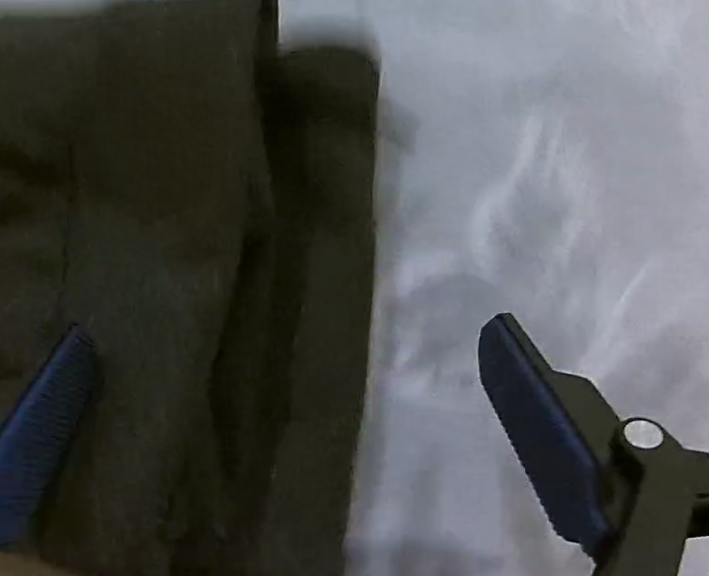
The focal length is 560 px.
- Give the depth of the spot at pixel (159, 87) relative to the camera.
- 12.8 centimetres
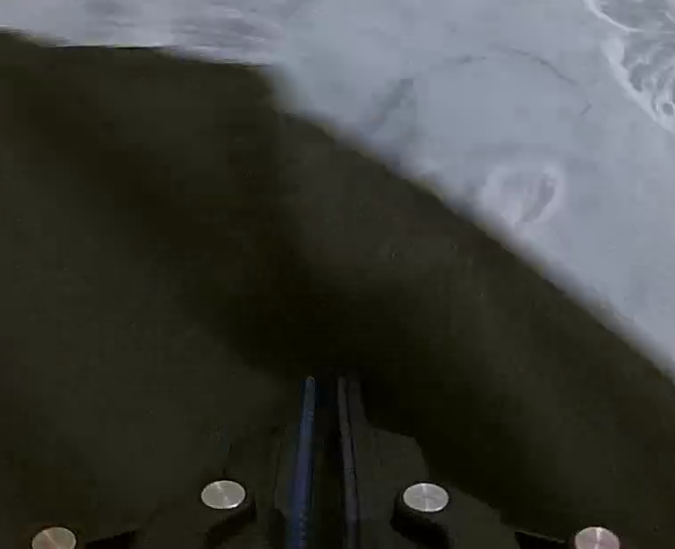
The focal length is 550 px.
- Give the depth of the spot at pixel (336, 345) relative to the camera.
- 11.8 centimetres
